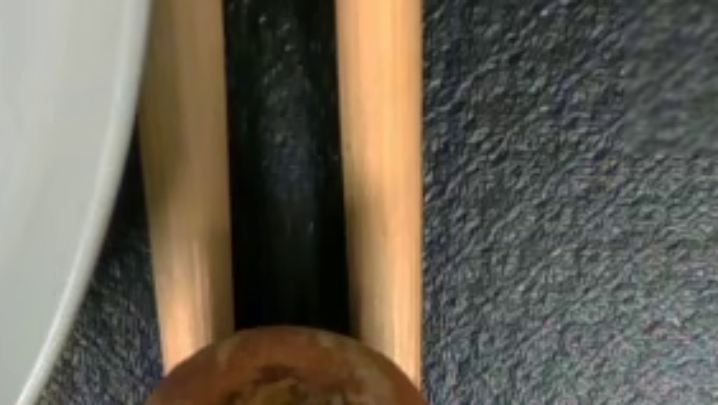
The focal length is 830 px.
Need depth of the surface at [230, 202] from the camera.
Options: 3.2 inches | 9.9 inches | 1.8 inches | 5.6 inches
3.2 inches
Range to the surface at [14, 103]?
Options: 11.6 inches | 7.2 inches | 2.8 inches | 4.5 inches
2.8 inches
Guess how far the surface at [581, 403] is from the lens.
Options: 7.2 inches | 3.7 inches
3.7 inches
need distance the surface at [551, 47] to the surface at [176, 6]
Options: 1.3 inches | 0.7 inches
1.3 inches
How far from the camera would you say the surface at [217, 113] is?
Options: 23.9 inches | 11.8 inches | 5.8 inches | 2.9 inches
2.9 inches
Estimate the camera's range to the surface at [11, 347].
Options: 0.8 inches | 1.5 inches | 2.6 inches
2.6 inches
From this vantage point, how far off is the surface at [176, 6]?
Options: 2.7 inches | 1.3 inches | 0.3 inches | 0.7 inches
2.7 inches
